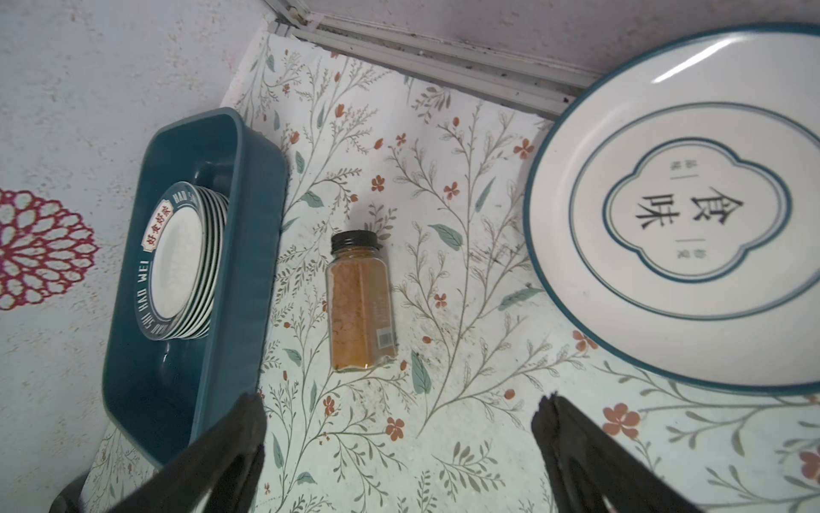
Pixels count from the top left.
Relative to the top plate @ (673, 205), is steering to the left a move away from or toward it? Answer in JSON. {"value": "away from"}
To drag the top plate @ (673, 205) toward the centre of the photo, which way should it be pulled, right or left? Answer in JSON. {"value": "left"}
